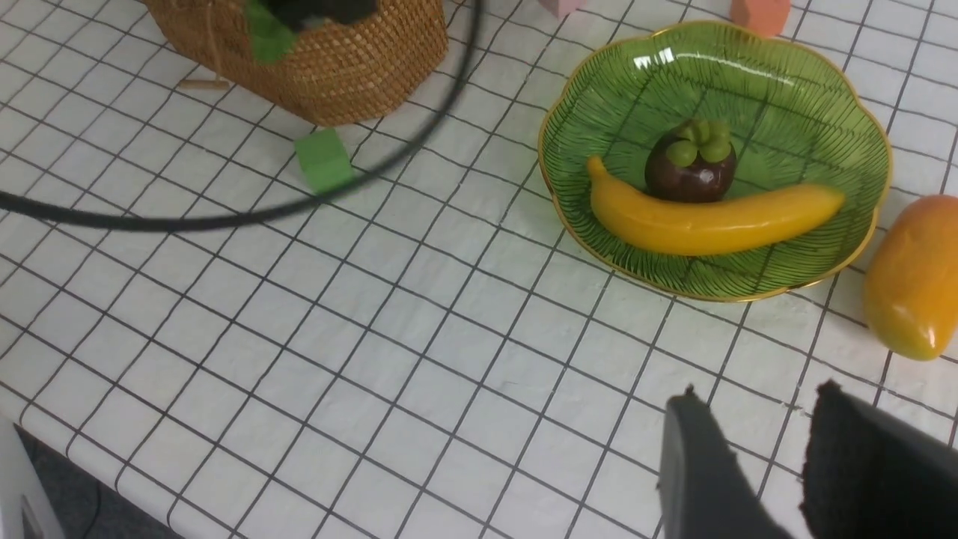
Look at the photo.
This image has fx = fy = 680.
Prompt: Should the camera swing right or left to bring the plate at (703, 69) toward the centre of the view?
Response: right

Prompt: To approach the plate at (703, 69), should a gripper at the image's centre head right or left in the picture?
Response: right

